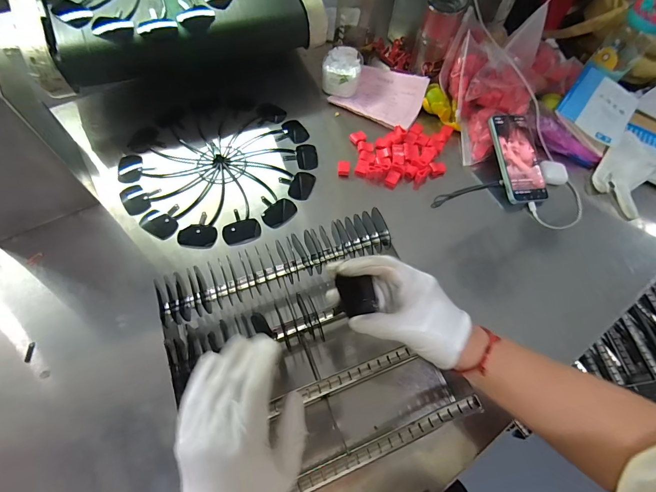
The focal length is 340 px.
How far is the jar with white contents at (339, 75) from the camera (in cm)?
67.0
